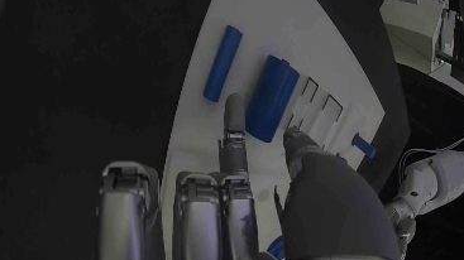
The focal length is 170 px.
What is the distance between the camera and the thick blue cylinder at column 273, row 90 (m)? 0.143
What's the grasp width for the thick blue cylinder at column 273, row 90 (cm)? 3.0
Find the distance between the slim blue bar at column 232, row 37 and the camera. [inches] 4.7
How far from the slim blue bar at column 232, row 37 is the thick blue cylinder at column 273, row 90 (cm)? 5.0
